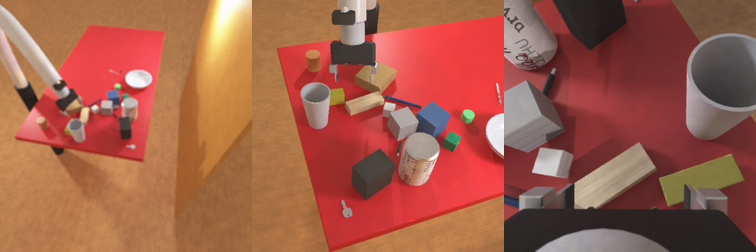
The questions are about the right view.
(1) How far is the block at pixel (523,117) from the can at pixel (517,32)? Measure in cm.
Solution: 10.8
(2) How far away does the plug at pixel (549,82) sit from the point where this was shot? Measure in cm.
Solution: 28.5
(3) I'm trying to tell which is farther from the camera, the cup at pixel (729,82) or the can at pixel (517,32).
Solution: can
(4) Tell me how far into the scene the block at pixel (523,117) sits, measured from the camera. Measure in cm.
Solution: 21.7
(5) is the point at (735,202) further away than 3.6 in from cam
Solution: yes
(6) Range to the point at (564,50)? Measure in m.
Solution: 0.312
